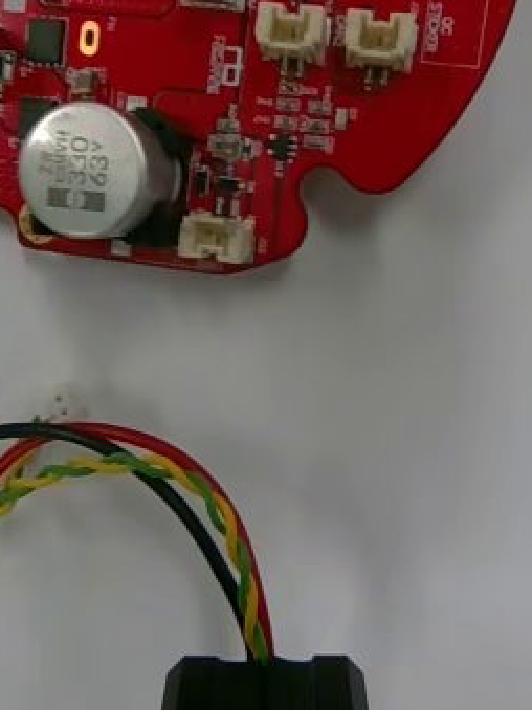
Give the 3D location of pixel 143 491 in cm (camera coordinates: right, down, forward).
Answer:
(-1.8, 2.0, 12.6)

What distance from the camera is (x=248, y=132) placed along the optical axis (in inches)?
4.13

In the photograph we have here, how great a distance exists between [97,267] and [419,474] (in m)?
0.056

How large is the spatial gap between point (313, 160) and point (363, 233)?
18mm

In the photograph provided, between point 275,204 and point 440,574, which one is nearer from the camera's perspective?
point 275,204

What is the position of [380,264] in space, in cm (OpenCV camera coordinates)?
(1.6, -1.3, 11.9)

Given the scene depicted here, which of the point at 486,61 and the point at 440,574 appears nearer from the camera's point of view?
the point at 486,61

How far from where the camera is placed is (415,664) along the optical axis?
12.9cm

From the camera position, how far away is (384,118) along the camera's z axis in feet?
0.334

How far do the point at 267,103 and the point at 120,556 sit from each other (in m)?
0.070

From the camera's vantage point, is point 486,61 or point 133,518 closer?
point 486,61

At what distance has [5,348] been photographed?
0.122 m

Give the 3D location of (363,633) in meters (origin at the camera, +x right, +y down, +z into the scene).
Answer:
(0.015, 0.042, 0.129)

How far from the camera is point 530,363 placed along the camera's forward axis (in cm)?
12.0

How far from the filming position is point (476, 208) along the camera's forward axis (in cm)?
11.7

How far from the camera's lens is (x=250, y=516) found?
126 mm

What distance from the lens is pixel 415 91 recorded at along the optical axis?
0.330 feet

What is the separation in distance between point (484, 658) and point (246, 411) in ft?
0.172

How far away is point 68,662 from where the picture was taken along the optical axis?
0.429 ft

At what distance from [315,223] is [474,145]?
0.082 ft
